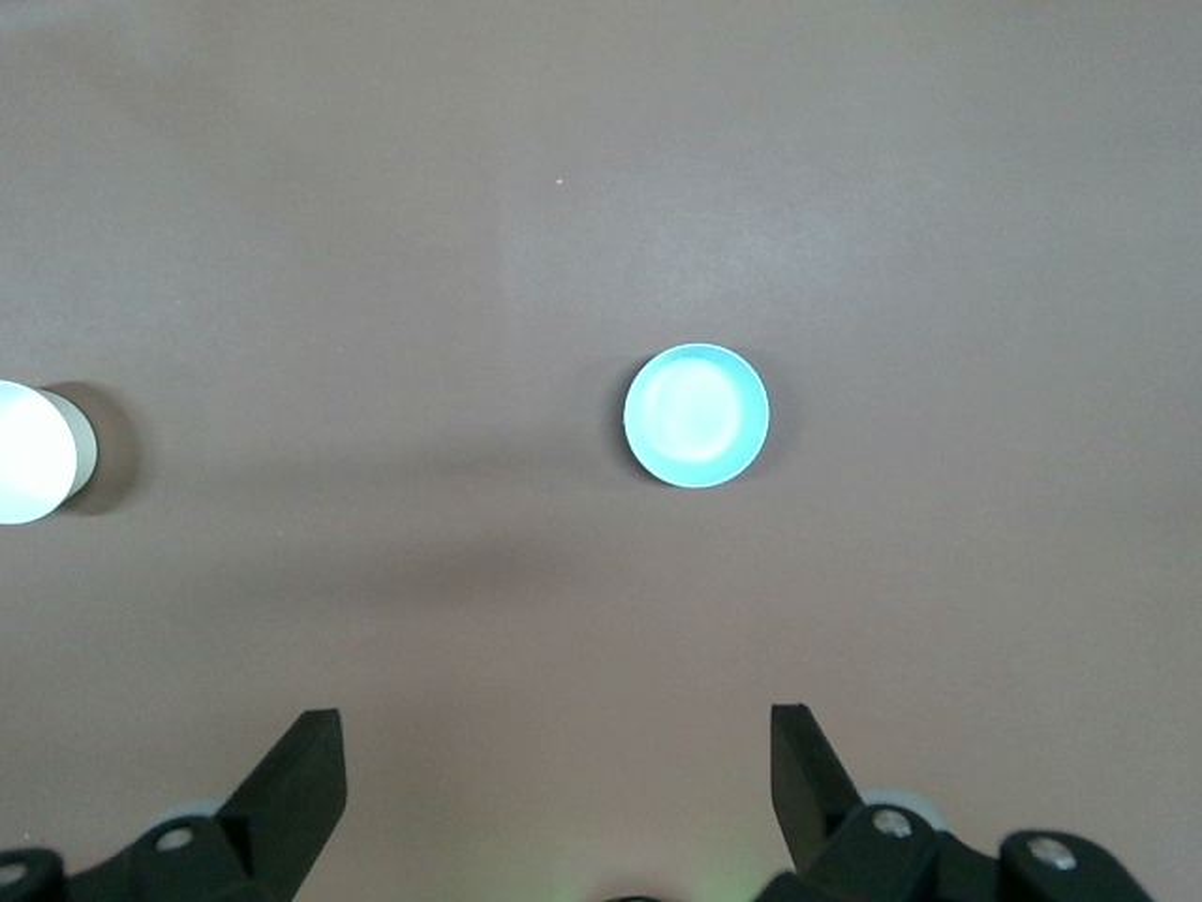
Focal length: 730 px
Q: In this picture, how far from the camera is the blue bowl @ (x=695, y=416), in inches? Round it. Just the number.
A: 25
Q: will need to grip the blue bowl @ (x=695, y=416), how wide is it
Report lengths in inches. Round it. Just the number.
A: 5
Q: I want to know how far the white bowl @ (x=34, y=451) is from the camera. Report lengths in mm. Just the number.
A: 616
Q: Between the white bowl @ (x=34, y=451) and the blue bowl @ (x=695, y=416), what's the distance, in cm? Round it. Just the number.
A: 57
